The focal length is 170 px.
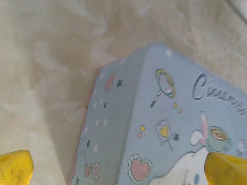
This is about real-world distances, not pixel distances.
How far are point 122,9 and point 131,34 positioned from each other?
28mm

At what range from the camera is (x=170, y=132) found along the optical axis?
0.115 m

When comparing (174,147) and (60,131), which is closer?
(174,147)

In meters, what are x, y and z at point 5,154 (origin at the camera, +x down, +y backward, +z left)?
(0.031, -0.082, 0.058)

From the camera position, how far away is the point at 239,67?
32.6 cm

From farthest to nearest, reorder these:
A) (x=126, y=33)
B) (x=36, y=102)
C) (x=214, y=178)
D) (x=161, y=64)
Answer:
(x=126, y=33) → (x=36, y=102) → (x=161, y=64) → (x=214, y=178)

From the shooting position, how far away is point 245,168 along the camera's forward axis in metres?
0.073

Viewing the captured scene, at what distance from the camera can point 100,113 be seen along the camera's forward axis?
132mm

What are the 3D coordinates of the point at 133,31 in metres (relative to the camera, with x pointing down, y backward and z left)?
(-0.068, -0.196, -0.011)

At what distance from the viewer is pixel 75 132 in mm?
155

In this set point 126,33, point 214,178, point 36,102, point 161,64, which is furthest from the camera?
point 126,33

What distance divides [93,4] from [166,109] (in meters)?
0.127

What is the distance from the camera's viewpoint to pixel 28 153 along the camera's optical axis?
3.51 inches

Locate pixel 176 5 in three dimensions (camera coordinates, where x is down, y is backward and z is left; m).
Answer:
(-0.118, -0.238, -0.072)

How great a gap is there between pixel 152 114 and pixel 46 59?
0.100 meters

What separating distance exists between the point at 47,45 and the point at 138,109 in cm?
9.9

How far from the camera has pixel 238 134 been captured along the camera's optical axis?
163 millimetres

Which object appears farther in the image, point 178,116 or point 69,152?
point 69,152

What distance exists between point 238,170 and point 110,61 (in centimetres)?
13.8

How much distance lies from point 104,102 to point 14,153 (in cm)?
6.6

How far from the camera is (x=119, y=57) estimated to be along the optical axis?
18.5 centimetres

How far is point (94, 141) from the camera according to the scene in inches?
5.09

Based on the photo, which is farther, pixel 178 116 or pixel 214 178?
pixel 178 116
